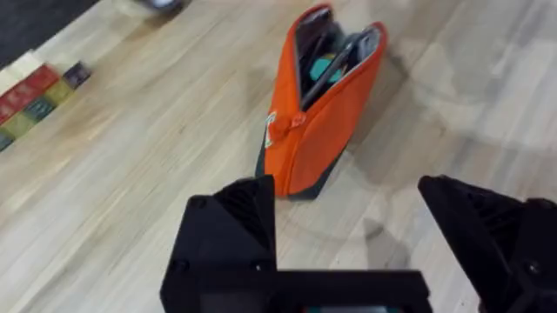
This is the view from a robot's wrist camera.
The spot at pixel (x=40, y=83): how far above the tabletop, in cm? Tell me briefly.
Relative to the tabletop, the height of the spot at pixel (x=40, y=83) is 4.1 cm.

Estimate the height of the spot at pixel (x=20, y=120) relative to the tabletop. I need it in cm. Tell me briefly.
Relative to the tabletop, the height of the spot at pixel (x=20, y=120) is 1.8 cm.

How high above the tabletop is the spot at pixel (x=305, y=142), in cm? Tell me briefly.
Relative to the tabletop, the height of the spot at pixel (x=305, y=142) is 8.2 cm.

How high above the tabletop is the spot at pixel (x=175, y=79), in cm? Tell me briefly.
The spot at pixel (x=175, y=79) is 0.0 cm above the tabletop.

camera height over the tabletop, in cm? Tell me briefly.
The camera is 34.8 cm above the tabletop.

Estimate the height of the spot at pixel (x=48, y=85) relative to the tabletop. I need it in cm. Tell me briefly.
Relative to the tabletop, the height of the spot at pixel (x=48, y=85) is 3.1 cm.

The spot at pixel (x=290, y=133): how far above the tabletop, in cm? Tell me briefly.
The spot at pixel (x=290, y=133) is 8.7 cm above the tabletop.

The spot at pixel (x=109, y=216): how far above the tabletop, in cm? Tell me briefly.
The spot at pixel (x=109, y=216) is 0.0 cm above the tabletop.

